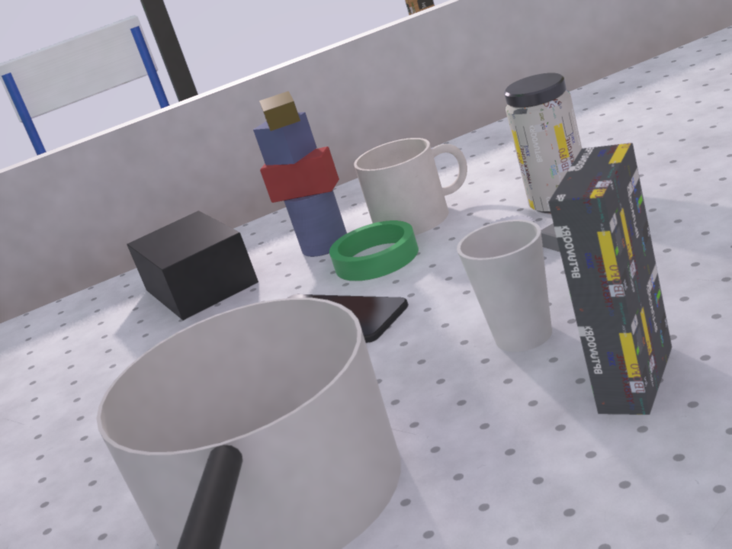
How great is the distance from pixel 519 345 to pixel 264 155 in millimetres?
425

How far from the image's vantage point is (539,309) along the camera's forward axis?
0.852m

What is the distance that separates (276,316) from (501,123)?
68.6 cm

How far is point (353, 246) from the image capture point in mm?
1150

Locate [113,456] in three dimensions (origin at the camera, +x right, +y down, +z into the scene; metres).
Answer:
(-0.173, 0.125, 0.702)

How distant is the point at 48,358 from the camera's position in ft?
3.754

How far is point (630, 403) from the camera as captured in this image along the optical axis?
739 mm

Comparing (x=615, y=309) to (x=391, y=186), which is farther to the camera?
(x=391, y=186)

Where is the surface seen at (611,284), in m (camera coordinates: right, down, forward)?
(0.167, 0.007, 0.697)

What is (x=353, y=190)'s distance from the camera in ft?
4.421

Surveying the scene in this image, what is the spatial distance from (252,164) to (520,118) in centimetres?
48.3

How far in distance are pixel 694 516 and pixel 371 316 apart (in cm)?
41.8

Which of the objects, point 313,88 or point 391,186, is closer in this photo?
point 391,186

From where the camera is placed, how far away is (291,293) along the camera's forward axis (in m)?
1.109

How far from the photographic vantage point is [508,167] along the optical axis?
1258 millimetres

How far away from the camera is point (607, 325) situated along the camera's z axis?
0.715 m

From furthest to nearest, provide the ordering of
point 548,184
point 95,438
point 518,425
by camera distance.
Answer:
point 548,184 → point 95,438 → point 518,425
